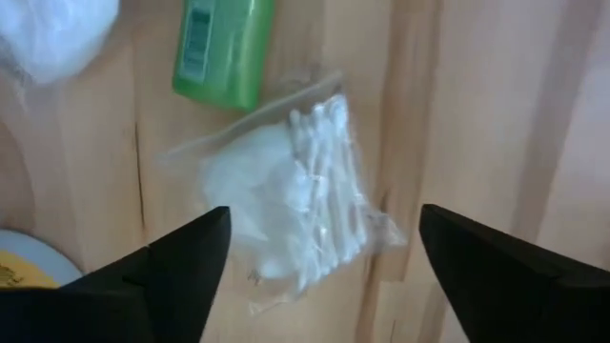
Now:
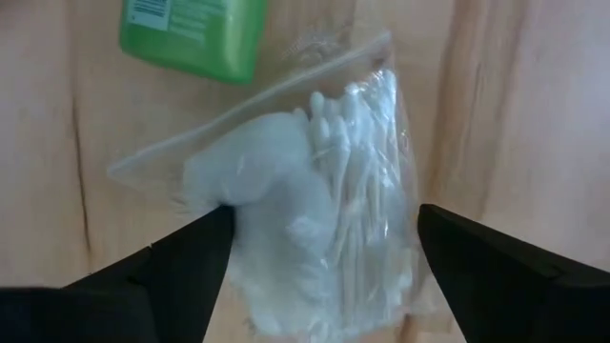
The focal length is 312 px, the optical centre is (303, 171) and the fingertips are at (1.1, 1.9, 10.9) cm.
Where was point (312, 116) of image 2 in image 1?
[291, 126]
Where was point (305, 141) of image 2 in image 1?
[288, 143]
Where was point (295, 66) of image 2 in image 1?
[280, 94]
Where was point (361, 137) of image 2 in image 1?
[324, 139]
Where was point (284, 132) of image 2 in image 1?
[273, 138]
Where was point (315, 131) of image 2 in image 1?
[294, 136]
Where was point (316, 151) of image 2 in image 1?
[295, 149]
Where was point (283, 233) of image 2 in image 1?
[275, 205]
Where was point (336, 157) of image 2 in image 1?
[308, 154]
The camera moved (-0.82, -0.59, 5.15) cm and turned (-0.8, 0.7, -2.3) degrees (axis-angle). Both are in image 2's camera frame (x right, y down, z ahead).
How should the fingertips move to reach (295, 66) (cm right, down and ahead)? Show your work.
Same point in image 1: (280, 94)
Lens distortion: small
Without the rotation = (280, 94) rotated by (0.8, -0.7, 2.3) degrees = (279, 88)
Shift in y = 88 − 66 = 22 px
Pixels from centre = 88 − 171 = -83 px
Depth = (focal length × move down − pixels from centre × move ahead) ÷ shift = (312 × (-0.59) − (-83) × 5.15) ÷ 22 = (-184.08 − (-427.45)) ÷ 22 = 243.37 ÷ 22 = 11.1 cm
Right of the camera = (x − centre x) × depth ÷ focal length = (295 − 303) × 11.1 ÷ 312 = -0.3 cm
Down from the camera = (y − centre y) × depth ÷ focal length = (66 − 171) × 11.1 ÷ 312 = -3.7 cm
From the fingertips = (right, down, depth) − fingertips = (-0.3, -3.7, 11.1) − (1.1, 1.9, 10.9) = (-1.4, -5.6, 0.2) cm
Would the fingertips close on that exact spot? no
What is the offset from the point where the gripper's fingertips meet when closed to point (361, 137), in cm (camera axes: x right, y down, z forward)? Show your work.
Same point in image 1: (324, 139)
Lens distortion: small
Without the rotation = (324, 139) rotated by (0.8, -0.7, 2.3) degrees = (322, 135)
Shift in x = 322 − 361 = -39 px
Pixels from centre = 322 − 303 = 19 px
Depth = (focal length × move right − pixels from centre × move ahead) ÷ shift = (312 × (-0.82) − 19 × 5.15) ÷ (-39) = (-255.84 − 97.85) ÷ (-39) = -353.69 ÷ (-39) = 9.1 cm
Right of the camera = (x − centre x) × depth ÷ focal length = (361 − 303) × 9.1 ÷ 312 = 1.7 cm
Down from the camera = (y − centre y) × depth ÷ focal length = (137 − 171) × 9.1 ÷ 312 = -1.0 cm
From the fingertips = (right, down, depth) − fingertips = (1.7, -1.0, 9.1) − (1.1, 1.9, 10.9) = (0.6, -2.9, -1.8) cm
Would the fingertips close on that exact spot? no
